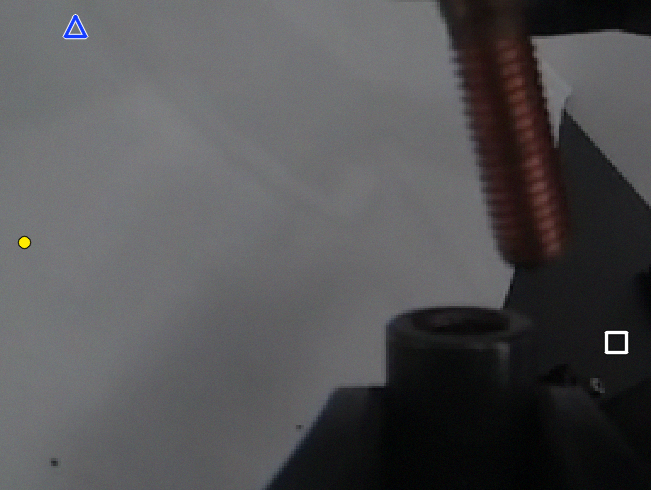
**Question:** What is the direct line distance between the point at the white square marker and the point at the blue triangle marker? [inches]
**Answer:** 12.9

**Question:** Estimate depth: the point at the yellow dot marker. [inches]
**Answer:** 11.8

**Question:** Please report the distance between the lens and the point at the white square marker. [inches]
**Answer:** 20.8

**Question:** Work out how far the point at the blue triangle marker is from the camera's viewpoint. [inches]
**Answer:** 14.3

